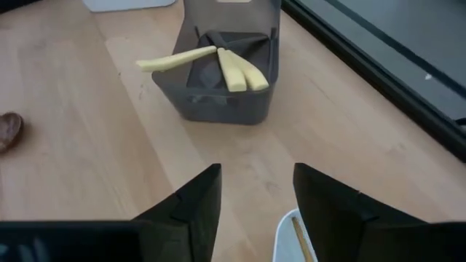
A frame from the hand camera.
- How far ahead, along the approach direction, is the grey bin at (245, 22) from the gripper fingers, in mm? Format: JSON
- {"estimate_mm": 326}
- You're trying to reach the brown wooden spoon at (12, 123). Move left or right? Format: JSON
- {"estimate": "left"}
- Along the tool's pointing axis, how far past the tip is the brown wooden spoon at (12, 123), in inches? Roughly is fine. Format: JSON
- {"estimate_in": 8}
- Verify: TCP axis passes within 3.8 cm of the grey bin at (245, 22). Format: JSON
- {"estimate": false}
